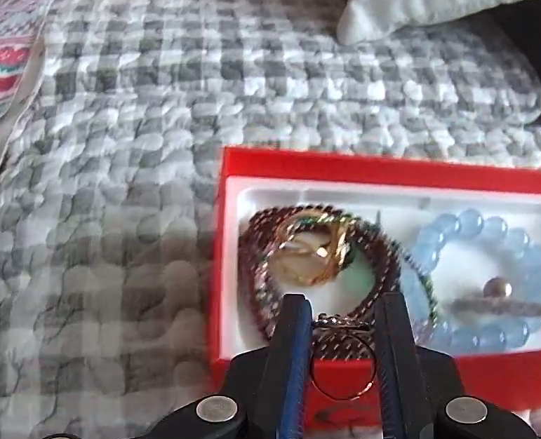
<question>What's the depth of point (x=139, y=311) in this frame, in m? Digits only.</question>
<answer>0.212</answer>
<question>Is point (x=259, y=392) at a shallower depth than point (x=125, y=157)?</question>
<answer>yes</answer>
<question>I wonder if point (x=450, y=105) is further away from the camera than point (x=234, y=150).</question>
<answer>yes</answer>
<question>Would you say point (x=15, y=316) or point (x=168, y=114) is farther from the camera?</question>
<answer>point (x=168, y=114)</answer>
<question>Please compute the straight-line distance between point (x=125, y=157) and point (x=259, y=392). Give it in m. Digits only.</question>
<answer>0.212</answer>
